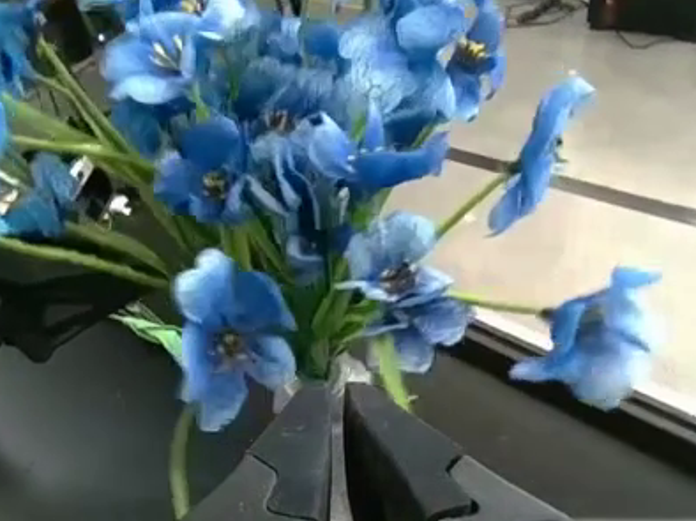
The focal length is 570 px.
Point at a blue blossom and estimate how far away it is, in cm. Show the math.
Position in the image: (232, 301)
Endpoints: (183, 342), (281, 334)
Span in pixels = √((281 − 183)² + (342 − 334)²) = 98 px
Physical span ≈ 2.2 cm
Depth = focal length × physical span / span in pixels = 570 × 2.2 / 98 = 12.8 cm
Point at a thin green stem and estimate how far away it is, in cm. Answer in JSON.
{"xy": [172, 463], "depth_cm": 42.3}
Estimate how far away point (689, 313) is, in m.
1.41
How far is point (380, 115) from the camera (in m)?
0.15
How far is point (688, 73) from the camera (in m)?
2.14
